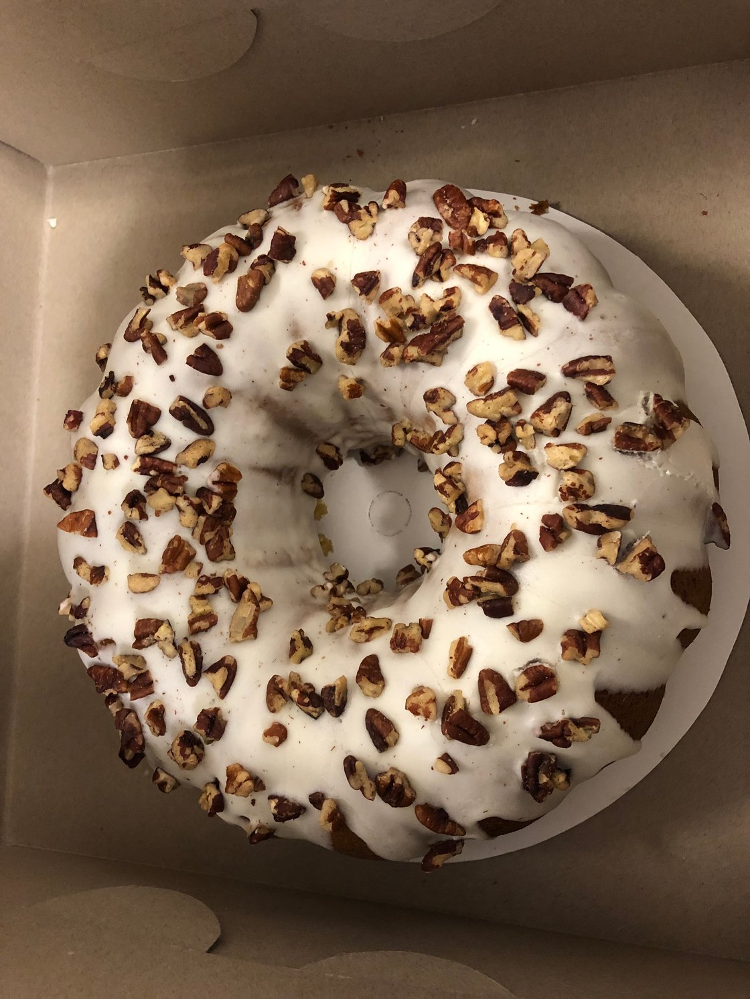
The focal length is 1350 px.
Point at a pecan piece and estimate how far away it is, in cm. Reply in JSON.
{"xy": [596, 518], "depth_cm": 49.3}
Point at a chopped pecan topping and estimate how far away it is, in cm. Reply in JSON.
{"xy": [569, 731], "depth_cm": 49.7}
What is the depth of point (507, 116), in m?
0.663
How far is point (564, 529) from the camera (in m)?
0.499
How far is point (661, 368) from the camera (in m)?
0.521
